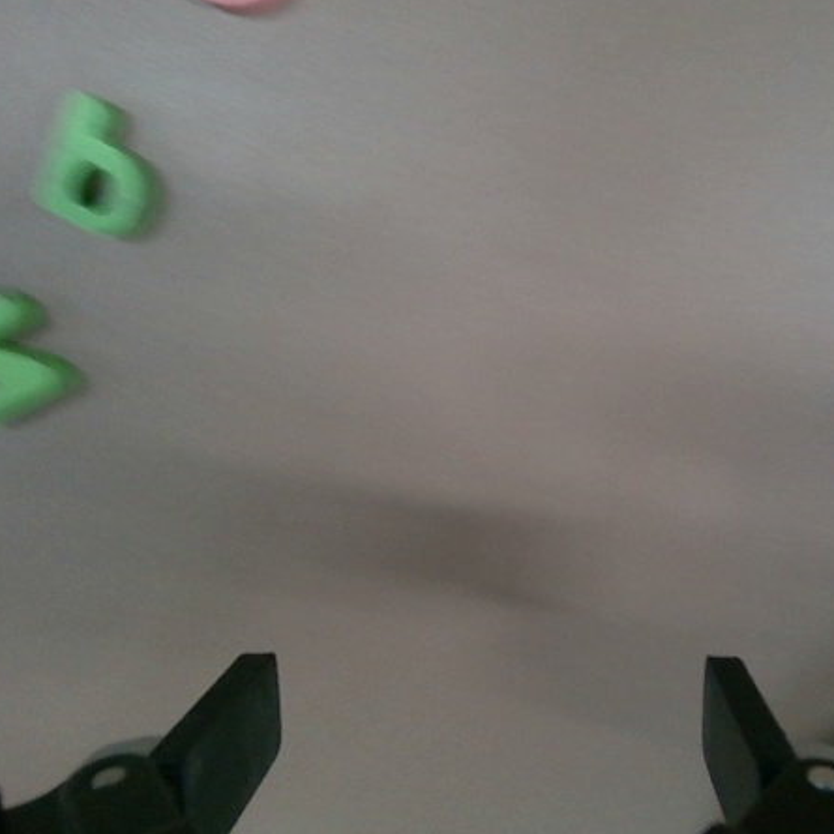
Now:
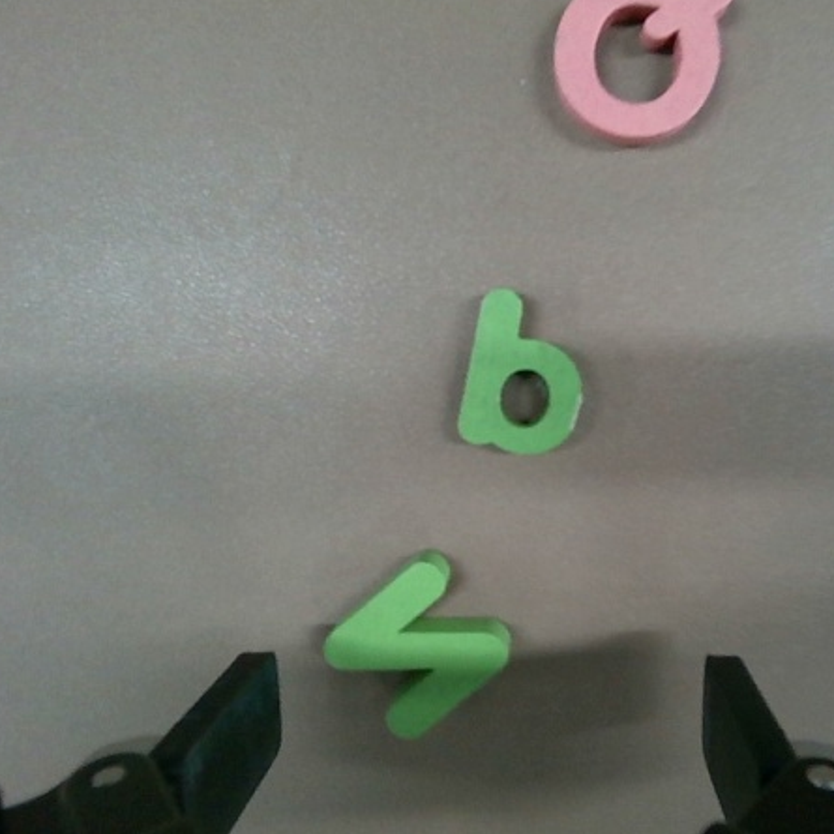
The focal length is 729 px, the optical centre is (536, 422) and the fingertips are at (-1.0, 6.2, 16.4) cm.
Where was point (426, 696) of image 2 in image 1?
out of view
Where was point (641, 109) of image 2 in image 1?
out of view
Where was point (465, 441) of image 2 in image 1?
[38, 207]
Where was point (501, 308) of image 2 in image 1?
[79, 109]
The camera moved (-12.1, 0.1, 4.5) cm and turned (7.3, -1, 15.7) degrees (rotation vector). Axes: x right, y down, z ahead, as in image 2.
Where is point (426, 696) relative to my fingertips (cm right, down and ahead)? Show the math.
In image 1: out of view, so can't triangulate
Estimated depth ≈ 15.8 cm
Right of the camera = (x - centre x) * depth / focal length = (426 - 536) * 15.8 / 729 = -2.4 cm
Down from the camera = (y - centre y) * depth / focal length = (696 - 422) * 15.8 / 729 = 5.9 cm
From the fingertips = (right, down, depth) - fingertips = (-2.4, 5.9, 15.8) - (-1.0, 6.2, 16.4) = (-1.4, -0.3, -0.6) cm
If I closed now, would that point be between the fingertips? yes
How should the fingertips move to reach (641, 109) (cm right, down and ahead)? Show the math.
In image 1: out of view, so can't triangulate
Estimated depth ≈ 14.6 cm
Right of the camera = (x - centre x) * depth / focal length = (641 - 536) * 14.6 / 729 = 2.1 cm
Down from the camera = (y - centre y) * depth / focal length = (109 - 422) * 14.6 / 729 = -6.3 cm
From the fingertips = (right, down, depth) - fingertips = (2.1, -6.3, 14.6) - (-1.0, 6.2, 16.4) = (3.1, -12.5, -1.8) cm
If I closed now, would that point be between the fingertips? no
